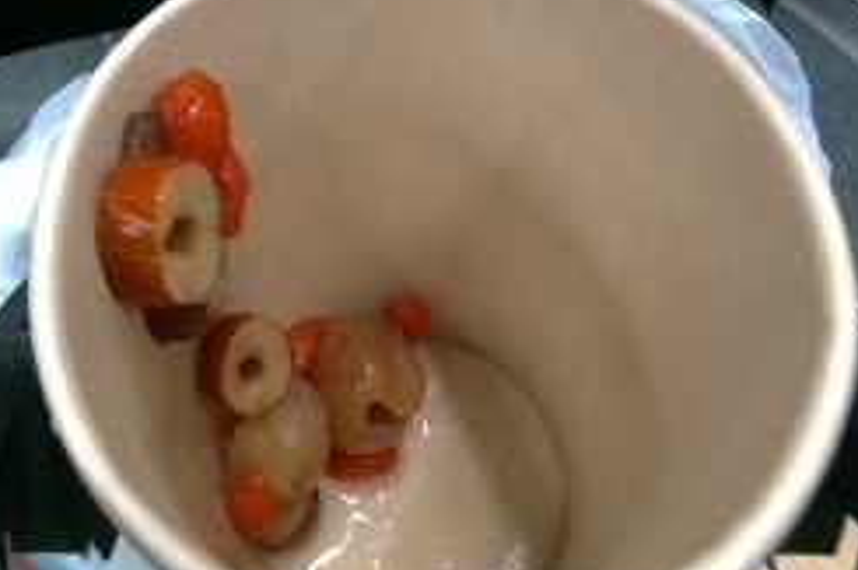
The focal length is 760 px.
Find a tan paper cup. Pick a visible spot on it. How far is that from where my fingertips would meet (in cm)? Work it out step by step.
Where the fingertips would meet: pixel (390, 240), depth ≈ 11.2 cm
Tan paper cup: pixel (530, 162), depth ≈ 11.9 cm
Ahead = object depth - fingertip depth = 11.9 - 11.2 = 0.7 cm
Right of the fingertips ≈ 2.2 cm
Down from the fingertips ≈ -1.2 cm
Total distance = √(ahead² + right² + down²) = √(0.7² + 2.2² + (-1.2)²) = 2.6 cm
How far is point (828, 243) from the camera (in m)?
0.071
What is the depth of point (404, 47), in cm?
11.0
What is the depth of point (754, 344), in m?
0.078
